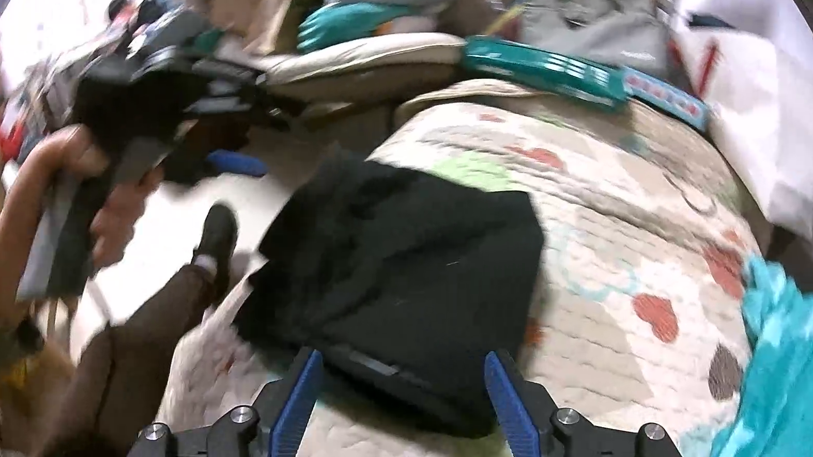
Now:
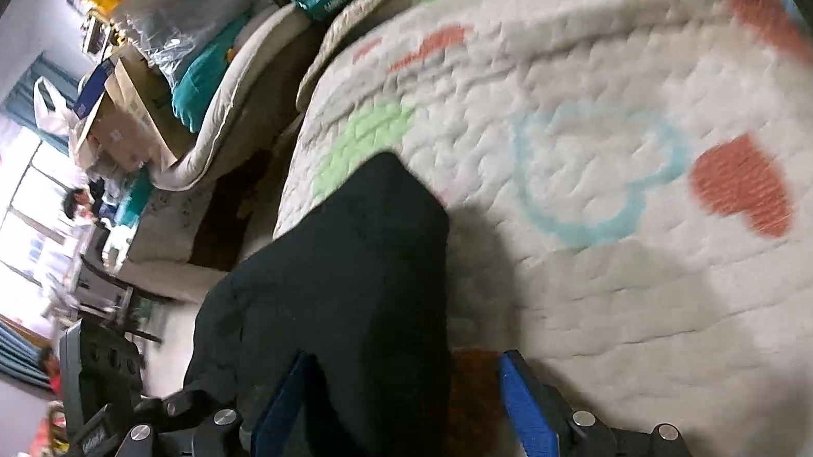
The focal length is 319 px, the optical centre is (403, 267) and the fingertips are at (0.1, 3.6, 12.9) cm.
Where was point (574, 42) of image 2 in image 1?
[612, 213]
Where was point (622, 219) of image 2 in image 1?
[597, 293]
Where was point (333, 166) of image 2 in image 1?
[448, 171]
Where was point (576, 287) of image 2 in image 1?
[570, 306]
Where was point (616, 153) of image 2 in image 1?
[605, 270]
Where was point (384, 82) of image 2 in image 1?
[503, 151]
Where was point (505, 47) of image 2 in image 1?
[582, 191]
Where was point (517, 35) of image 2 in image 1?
[590, 190]
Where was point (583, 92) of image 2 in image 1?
[603, 237]
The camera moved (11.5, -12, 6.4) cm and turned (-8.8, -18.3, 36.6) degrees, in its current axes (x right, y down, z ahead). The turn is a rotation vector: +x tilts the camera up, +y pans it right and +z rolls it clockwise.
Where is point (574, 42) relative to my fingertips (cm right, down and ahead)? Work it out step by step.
Same point in image 1: (612, 213)
Lens distortion: too large to triangulate
Depth by eye ≈ 14.3 cm
Right of the camera ≈ 10.9 cm
Down from the camera ≈ -14.4 cm
From the fingertips = (right, down, depth) − fingertips = (10.9, -14.4, 14.3) − (0.1, 3.6, 12.9) = (10.8, -18.0, 1.4) cm
If I closed now, would that point be between the fingertips? no
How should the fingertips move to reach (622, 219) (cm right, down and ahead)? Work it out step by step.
Same point in image 1: (597, 293)
Lens distortion: too large to triangulate
Depth by eye ≈ 11.4 cm
Right of the camera ≈ 9.5 cm
Down from the camera ≈ -2.1 cm
From the fingertips = (right, down, depth) − fingertips = (9.5, -2.1, 11.4) − (0.1, 3.6, 12.9) = (9.4, -5.7, -1.5) cm
If I closed now, would that point be between the fingertips? no
